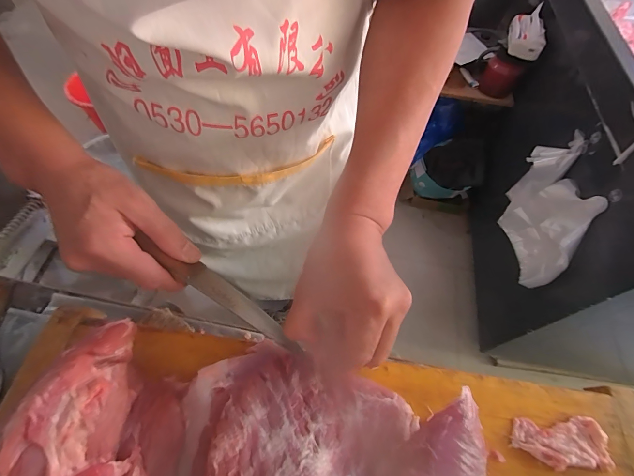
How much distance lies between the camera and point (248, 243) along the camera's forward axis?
1.820ft

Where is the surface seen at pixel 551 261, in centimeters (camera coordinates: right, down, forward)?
(57.5, 5.7, 74.6)

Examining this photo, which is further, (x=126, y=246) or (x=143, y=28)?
(x=126, y=246)

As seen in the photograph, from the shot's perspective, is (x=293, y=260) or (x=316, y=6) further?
(x=293, y=260)

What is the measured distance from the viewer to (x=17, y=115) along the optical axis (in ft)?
0.879

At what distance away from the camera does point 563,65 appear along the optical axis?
37.72 inches

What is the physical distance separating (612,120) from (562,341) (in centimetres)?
95.6

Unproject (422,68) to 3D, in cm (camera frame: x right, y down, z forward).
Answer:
(9.3, -14.9, 26.9)

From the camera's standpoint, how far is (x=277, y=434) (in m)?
0.238

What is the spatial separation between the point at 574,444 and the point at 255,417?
27.9 centimetres

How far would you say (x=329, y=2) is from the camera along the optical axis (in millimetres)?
257

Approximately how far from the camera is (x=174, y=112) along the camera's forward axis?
0.996ft

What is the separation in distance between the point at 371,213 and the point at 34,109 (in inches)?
11.70

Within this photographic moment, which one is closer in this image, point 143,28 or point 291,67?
point 143,28

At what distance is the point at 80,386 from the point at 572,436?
402 millimetres

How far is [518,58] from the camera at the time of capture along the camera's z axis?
3.188 feet

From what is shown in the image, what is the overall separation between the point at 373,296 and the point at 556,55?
1219 millimetres

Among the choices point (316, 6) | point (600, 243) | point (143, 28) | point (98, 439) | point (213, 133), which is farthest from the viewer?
point (600, 243)

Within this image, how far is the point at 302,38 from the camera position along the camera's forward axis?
0.255 metres

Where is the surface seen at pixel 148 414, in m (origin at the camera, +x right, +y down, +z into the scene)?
(-0.130, 0.136, 0.257)

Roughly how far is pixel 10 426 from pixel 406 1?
416 mm

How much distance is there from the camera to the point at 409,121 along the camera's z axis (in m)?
0.274

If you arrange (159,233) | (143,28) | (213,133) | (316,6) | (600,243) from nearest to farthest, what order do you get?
(143,28) → (316,6) → (159,233) → (213,133) → (600,243)
